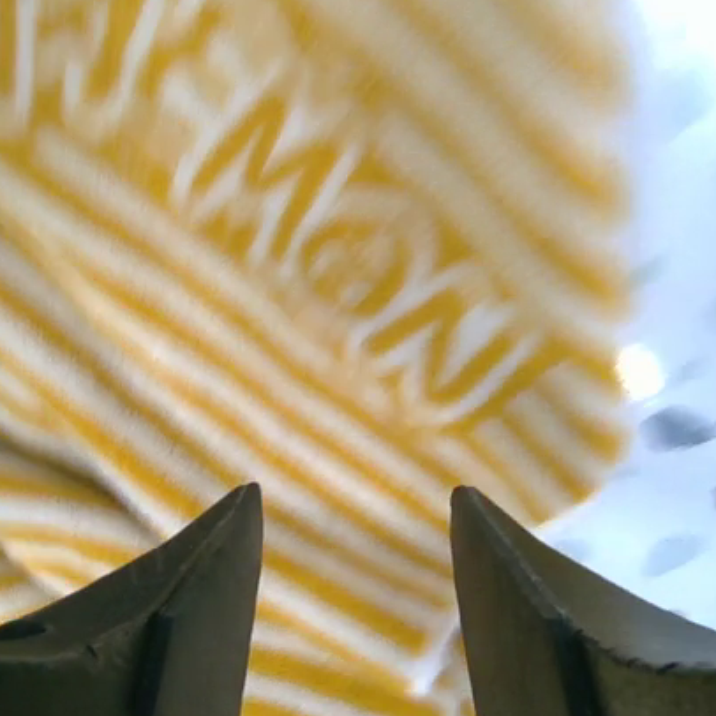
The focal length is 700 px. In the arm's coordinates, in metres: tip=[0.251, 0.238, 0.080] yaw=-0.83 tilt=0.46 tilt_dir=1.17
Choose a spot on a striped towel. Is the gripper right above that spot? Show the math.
Striped towel: at (138, 249)
Where the gripper would land: (405, 375)
Error right in the image ≈ -0.083 m
Error up in the image ≈ 0.035 m
Image right, in the arm's axes = (cos(yaw), sin(yaw)) = (cos(-0.83), sin(-0.83)) = (0.675, -0.738)
Image up, in the arm's axes = (-sin(yaw), cos(yaw)) = (0.738, 0.675)
Move = error right × image right + error up × image up = -0.083 × (0.675, -0.738) + 0.035 × (0.738, 0.675) = (-0.030, 0.085) m
Target = tip + move = (0.251, 0.238) + (-0.030, 0.085) = (0.221, 0.323) m
Length of the move = √((-0.030)² + 0.085²) = 0.090 m
Lined up (within 0.02 m)? 0.090 ≥ 0.02, so no
